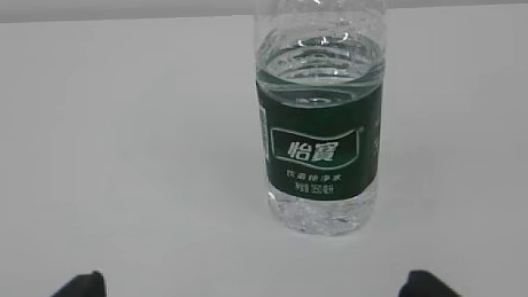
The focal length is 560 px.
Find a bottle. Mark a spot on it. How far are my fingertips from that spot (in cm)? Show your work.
Where the fingertips would meet: at (246, 291), depth ~ 12.1 cm
Bottle: at (319, 91), depth ~ 24.3 cm
Forward = object depth - fingertip depth = 24.3 - 12.1 = 12.2 cm
Right of the fingertips ~ 3.0 cm
Down from the fingertips ~ -6.1 cm
Straight-line distance = sqrt(forward**2 + right**2 + down**2) = sqrt(12.2**2 + 3.0**2 + (-6.1)**2) = 14.0 cm
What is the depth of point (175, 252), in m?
0.295
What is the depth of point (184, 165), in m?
0.352
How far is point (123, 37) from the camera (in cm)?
49.4
